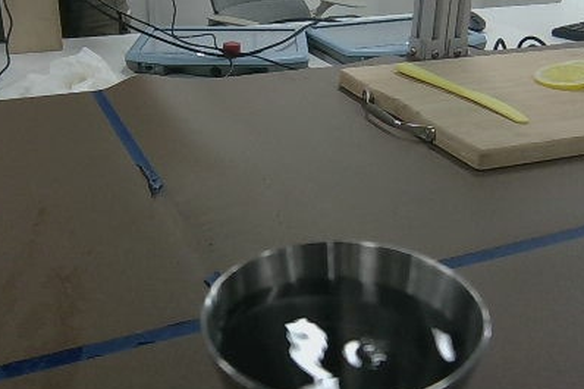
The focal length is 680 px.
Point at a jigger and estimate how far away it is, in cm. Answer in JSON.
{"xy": [345, 345], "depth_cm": 21.1}
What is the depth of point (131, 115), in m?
0.61
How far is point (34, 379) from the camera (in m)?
0.30
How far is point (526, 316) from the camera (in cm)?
34.9
